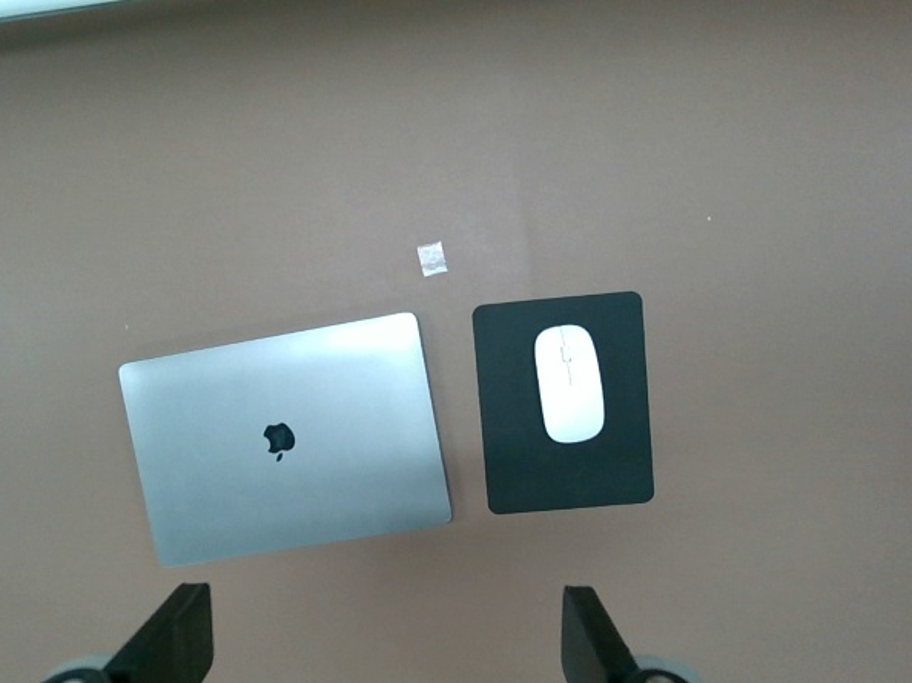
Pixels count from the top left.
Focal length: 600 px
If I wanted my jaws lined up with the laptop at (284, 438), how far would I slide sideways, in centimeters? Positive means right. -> -12.9
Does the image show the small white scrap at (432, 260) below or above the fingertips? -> above
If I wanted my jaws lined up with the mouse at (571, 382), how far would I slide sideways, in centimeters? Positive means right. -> 15.1
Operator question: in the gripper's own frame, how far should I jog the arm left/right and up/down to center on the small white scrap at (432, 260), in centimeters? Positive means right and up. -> 1.6, 13.7
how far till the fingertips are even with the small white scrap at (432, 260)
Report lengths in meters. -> 0.426
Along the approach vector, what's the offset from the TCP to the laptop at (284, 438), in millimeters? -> 419
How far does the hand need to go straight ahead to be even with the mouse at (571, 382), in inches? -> 16.4
